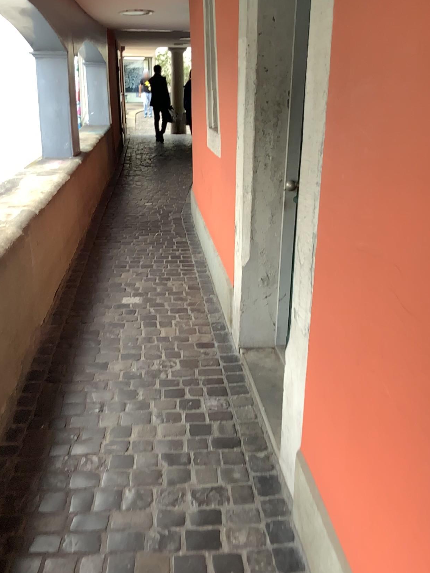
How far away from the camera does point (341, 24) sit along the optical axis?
123 centimetres

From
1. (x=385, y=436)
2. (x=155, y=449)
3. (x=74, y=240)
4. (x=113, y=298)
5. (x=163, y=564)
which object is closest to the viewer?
(x=385, y=436)

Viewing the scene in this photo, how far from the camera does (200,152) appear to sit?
153 inches

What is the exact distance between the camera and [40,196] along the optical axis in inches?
131

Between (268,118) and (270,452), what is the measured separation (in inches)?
55.1

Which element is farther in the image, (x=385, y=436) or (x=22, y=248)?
(x=22, y=248)

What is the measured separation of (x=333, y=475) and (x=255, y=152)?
59.6 inches

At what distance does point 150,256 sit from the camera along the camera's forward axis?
4258 millimetres

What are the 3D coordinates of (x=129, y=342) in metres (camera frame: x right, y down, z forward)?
(-0.45, 0.30, 2.91)

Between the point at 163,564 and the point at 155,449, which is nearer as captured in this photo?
the point at 163,564

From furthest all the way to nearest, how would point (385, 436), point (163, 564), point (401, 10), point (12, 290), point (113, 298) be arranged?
point (113, 298) > point (12, 290) > point (163, 564) > point (385, 436) > point (401, 10)

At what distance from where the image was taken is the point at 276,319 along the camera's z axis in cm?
270

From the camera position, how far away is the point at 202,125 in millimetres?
3751

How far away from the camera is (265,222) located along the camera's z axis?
256 centimetres

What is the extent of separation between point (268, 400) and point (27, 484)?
103 centimetres

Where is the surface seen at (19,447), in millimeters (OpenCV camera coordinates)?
(-743, 612, 2095)

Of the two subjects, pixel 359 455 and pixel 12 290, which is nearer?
pixel 359 455

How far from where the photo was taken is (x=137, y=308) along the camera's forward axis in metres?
3.32

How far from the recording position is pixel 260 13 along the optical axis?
7.40ft

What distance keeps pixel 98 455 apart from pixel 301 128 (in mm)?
1512

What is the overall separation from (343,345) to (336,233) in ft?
0.86

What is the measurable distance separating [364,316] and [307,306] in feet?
1.68

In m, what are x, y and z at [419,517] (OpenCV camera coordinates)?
(0.34, 0.39, 0.93)
